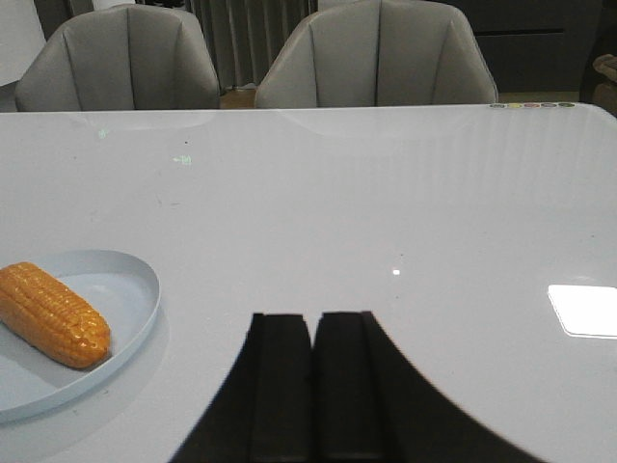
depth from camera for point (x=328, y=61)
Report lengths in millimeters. 1026 millimeters
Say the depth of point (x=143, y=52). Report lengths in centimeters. 119.7 centimeters
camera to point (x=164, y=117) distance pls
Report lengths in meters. 0.892 meters
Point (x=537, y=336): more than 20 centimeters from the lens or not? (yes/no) yes
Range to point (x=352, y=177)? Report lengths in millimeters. 612 millimeters
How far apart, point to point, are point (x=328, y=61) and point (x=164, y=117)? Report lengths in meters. 0.372 meters
